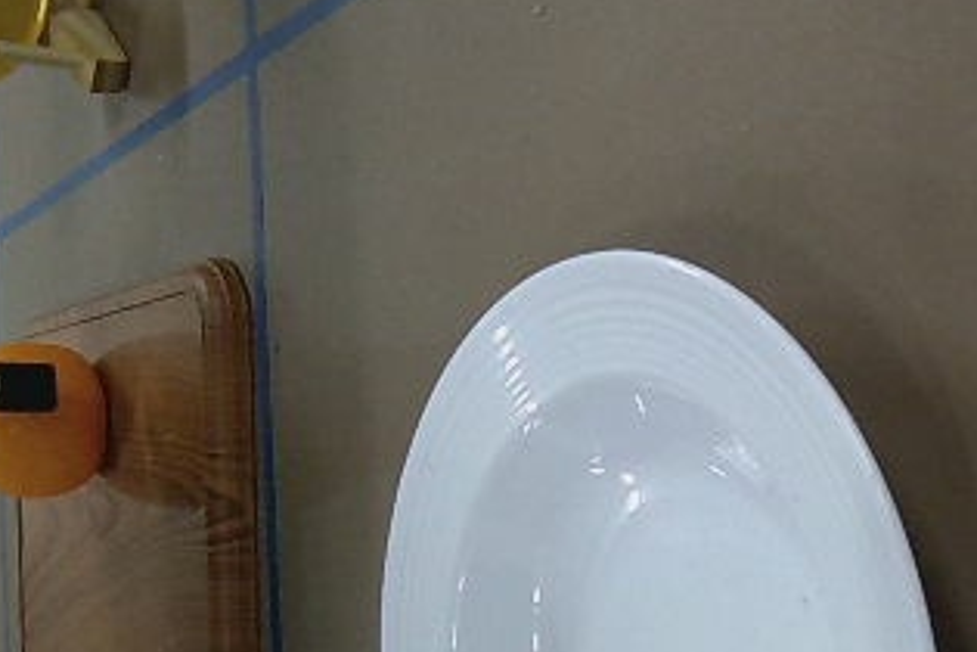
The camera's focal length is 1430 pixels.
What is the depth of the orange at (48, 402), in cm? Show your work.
Real size ≈ 7.3 cm
Edge pixels: (9, 494), (70, 351)
Size in pixels = √((70 − 9)² + (494 − 351)²) = 155 px
Distance = focal length × real size ÷ size in pixels = 1430 × 7.3 ÷ 155 = 67.3 cm
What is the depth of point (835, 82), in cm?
34.0
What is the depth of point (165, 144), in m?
0.66
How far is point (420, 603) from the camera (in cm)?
43.1
